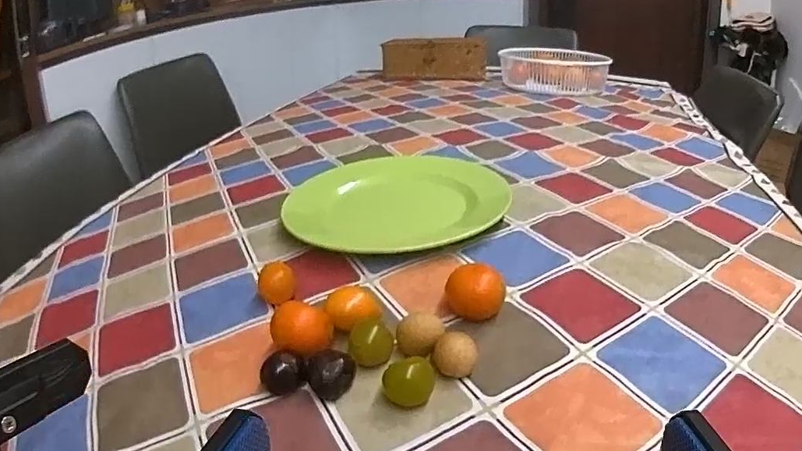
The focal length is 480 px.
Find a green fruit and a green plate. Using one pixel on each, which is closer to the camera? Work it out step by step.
Green fruit: pixel (408, 381), depth ≈ 24.7 cm
Green plate: pixel (400, 202), depth ≈ 47.5 cm
Comparison: 24.7 < 47.5
Closer: green fruit
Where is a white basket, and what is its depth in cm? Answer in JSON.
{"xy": [556, 72], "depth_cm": 93.1}
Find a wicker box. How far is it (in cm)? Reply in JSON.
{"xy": [408, 58], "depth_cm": 109.0}
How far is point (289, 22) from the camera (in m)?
1.641
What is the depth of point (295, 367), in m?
0.256
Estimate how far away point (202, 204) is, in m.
0.502
